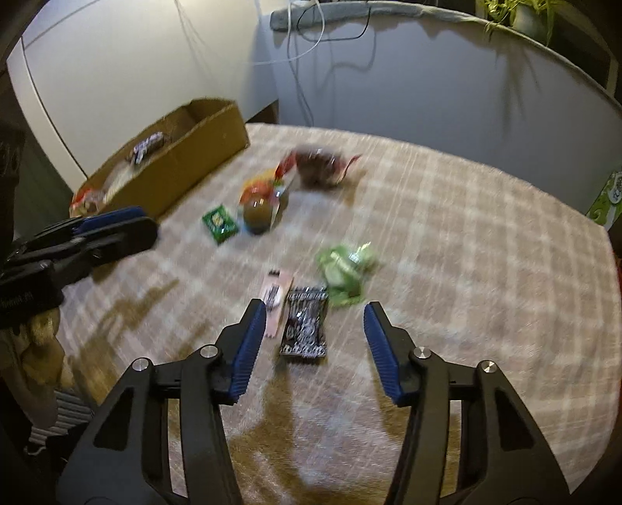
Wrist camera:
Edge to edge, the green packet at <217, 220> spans 0.9 inches.
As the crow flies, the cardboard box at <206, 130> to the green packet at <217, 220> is 4.4 inches.
